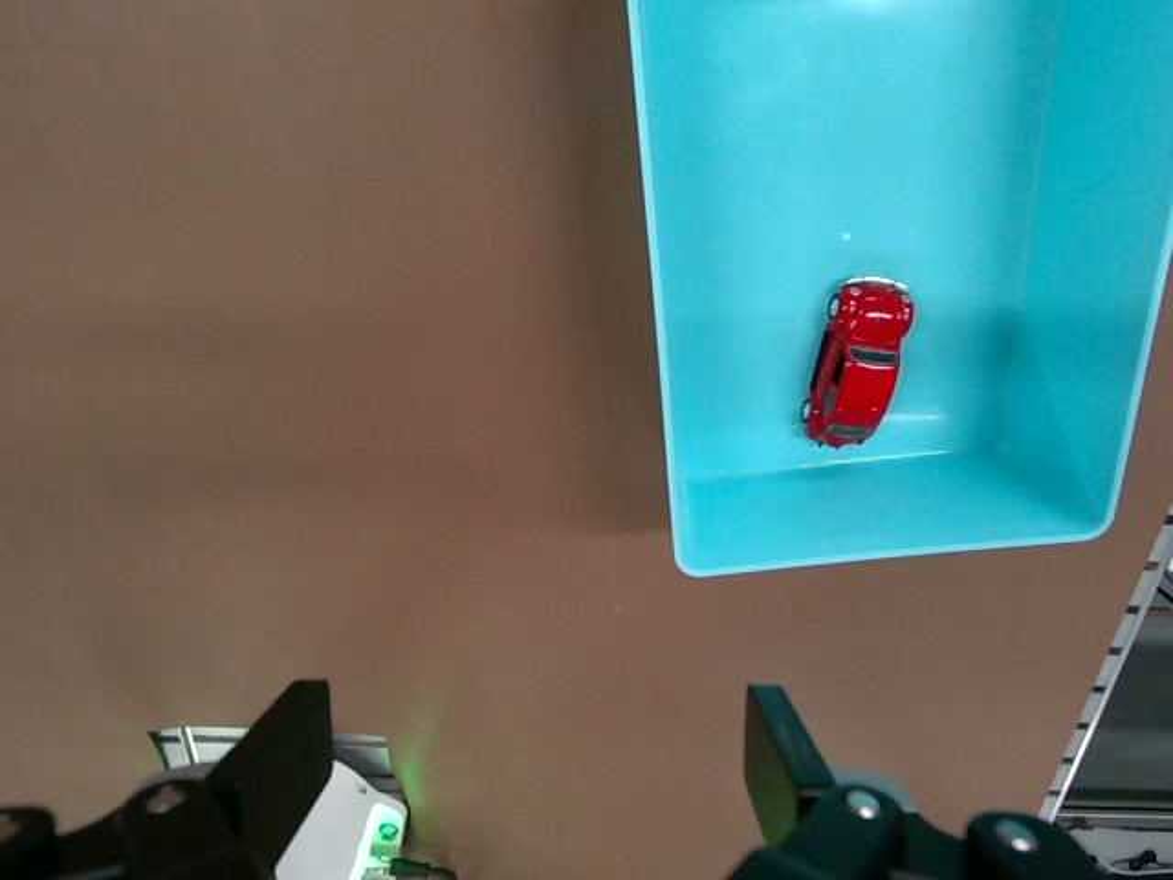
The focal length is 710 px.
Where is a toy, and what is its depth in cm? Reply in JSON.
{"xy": [869, 310], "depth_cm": 42.0}
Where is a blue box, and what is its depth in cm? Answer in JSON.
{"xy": [972, 151], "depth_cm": 40.1}
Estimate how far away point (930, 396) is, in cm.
46.4
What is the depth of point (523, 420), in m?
0.474
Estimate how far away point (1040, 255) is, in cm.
41.2
